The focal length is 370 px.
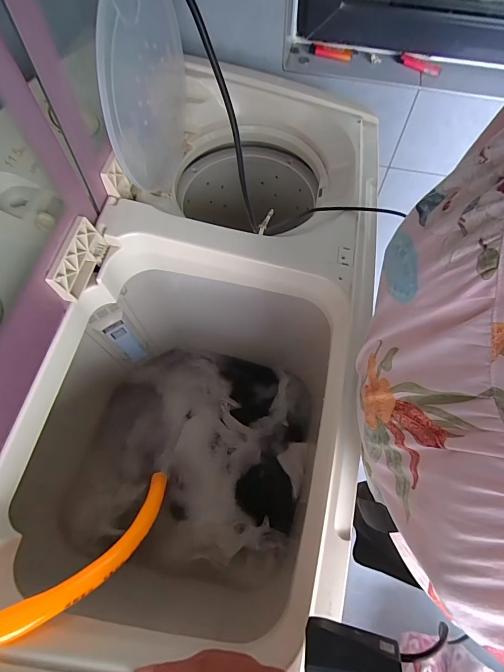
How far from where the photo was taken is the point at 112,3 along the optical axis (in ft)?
1.31

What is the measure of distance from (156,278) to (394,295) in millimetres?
453

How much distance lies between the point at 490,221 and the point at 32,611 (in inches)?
17.85

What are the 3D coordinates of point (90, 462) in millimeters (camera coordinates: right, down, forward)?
(-337, 265, 784)

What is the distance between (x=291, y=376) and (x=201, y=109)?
582mm

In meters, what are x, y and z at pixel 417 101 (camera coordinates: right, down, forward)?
(0.308, -0.436, 0.663)

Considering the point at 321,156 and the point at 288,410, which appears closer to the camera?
the point at 321,156

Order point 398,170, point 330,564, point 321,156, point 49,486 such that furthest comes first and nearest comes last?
1. point 398,170
2. point 49,486
3. point 321,156
4. point 330,564

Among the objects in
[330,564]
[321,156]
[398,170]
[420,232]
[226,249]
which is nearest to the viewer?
[420,232]

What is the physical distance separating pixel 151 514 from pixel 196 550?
32.9 centimetres

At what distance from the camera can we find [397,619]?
0.96 meters

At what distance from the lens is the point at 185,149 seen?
65.5cm

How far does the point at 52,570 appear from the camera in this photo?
2.255 ft

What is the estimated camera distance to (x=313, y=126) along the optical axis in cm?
63.2

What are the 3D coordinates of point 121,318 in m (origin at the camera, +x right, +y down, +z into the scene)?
(-0.240, -0.033, 0.687)

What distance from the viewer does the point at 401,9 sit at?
25.46 inches

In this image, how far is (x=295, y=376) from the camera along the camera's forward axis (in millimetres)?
881

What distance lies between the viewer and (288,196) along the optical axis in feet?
2.59

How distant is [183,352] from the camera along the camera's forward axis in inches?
35.23

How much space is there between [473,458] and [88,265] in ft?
1.51

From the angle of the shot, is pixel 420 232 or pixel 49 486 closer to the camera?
pixel 420 232

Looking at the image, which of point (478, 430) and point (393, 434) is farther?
point (393, 434)

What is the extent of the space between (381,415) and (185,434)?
63.1 centimetres
